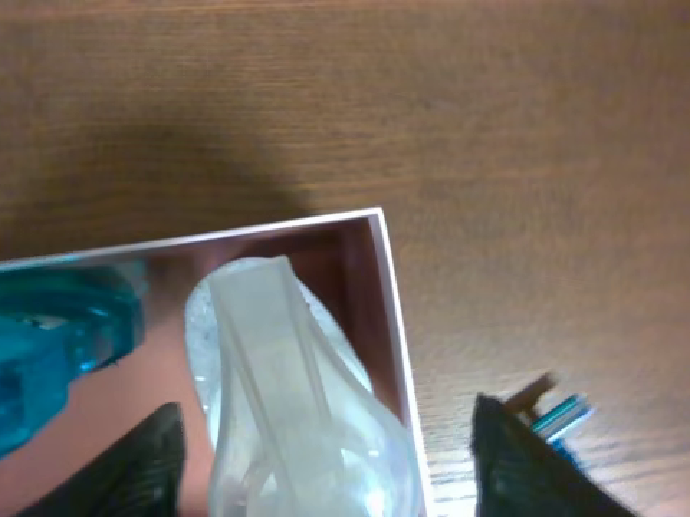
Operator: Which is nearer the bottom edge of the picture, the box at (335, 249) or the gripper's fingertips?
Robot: The gripper's fingertips
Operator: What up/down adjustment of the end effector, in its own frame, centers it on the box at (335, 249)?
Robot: 25 mm down
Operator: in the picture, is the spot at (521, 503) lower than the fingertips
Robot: Yes
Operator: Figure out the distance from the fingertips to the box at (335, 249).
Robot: Around 150 mm
